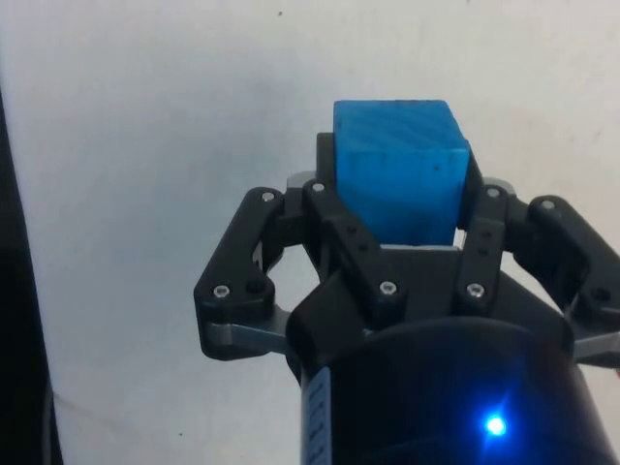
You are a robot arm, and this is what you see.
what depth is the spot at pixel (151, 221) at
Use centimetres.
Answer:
44.8 centimetres
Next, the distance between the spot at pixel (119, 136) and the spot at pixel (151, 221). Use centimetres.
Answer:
7.0 centimetres
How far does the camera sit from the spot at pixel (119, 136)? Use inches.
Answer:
16.2 inches
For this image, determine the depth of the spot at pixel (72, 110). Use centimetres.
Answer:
40.1 centimetres
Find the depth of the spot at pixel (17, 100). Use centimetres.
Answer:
39.7 centimetres
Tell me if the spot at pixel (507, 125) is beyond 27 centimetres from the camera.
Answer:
yes
